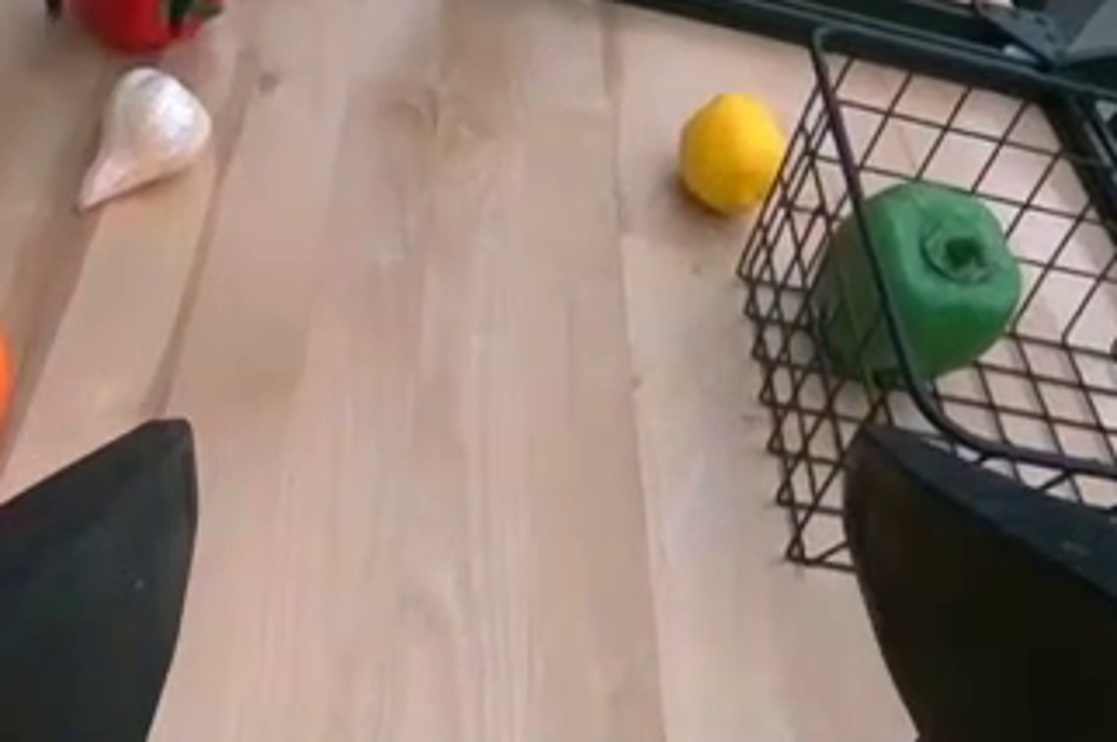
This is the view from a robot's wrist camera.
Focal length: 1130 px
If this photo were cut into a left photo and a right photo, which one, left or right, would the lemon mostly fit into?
Right.
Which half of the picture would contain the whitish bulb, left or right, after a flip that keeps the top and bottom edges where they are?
Right.
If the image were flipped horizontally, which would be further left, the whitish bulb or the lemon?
The lemon.
